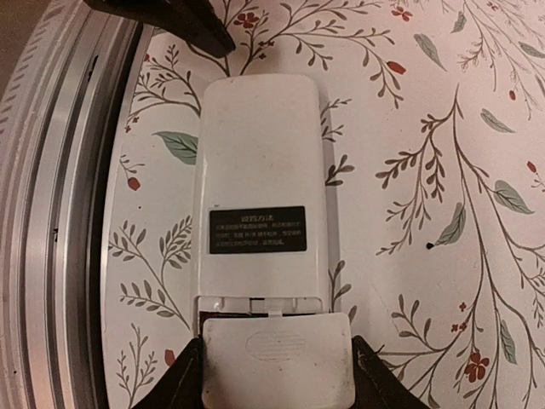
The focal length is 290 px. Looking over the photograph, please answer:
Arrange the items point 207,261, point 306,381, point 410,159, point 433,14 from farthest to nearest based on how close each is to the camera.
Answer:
point 433,14, point 410,159, point 207,261, point 306,381

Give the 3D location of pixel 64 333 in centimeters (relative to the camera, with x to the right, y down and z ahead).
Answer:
(-11.5, 7.2, 12.0)

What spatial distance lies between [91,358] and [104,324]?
0.03m

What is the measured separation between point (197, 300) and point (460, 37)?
0.22m

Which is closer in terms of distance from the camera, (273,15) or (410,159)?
(410,159)

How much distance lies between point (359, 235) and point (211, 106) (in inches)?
3.43

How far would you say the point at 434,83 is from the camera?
0.14m

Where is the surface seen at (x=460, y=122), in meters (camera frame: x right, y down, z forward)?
(0.101, -0.044, 0.132)

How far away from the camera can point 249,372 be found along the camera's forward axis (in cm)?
8.0

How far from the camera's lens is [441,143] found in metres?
0.13

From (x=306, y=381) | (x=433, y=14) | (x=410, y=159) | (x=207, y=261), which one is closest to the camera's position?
(x=306, y=381)

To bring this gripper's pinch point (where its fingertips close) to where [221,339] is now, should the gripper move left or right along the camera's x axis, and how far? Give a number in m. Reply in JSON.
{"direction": "left", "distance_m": 0.018}

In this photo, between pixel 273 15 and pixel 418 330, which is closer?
pixel 418 330

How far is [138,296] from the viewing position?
4.85 inches

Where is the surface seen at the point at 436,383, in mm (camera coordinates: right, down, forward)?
(75, 84, 102)

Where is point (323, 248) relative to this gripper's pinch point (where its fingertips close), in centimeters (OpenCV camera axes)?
(1.7, -3.5, 1.3)

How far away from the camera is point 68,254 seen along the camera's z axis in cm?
13.2

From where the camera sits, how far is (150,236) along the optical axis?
130 mm

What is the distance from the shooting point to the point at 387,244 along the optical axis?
0.12m

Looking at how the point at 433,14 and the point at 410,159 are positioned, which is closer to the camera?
the point at 410,159

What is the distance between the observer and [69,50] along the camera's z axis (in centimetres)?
17.1

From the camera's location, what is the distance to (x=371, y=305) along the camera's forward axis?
0.376 ft

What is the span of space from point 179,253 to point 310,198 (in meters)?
0.06

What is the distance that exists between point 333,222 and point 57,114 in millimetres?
190

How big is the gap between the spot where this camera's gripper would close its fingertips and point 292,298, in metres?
0.02

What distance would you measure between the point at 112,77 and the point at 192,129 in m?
0.09

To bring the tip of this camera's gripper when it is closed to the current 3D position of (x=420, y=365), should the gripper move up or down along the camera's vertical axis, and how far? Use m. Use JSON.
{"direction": "down", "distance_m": 0.021}
